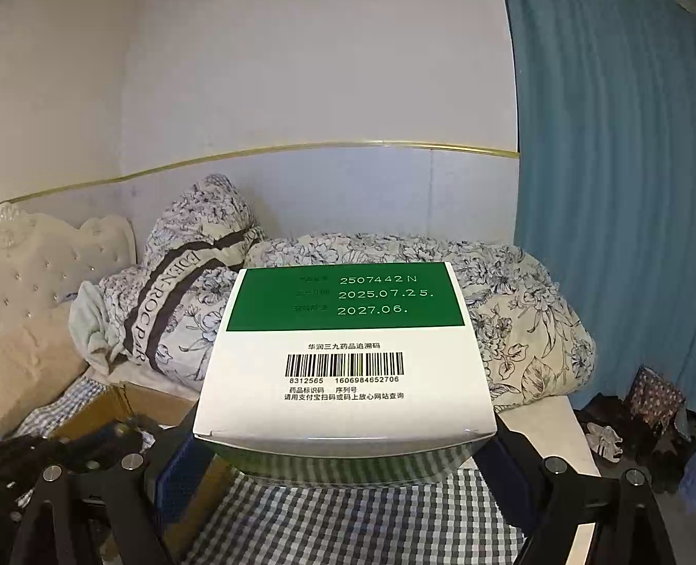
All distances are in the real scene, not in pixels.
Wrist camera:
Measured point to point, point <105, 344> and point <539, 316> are 111.5 centimeters apart.
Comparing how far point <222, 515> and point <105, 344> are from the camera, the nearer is point <222, 515>.
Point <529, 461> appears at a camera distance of 6.8 centimeters.
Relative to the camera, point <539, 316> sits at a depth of 61.8 centimeters.
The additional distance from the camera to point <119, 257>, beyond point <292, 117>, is 30.5 centimeters.
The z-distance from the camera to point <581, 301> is 111.6 centimeters.
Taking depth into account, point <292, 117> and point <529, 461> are 137.1 centimeters apart.
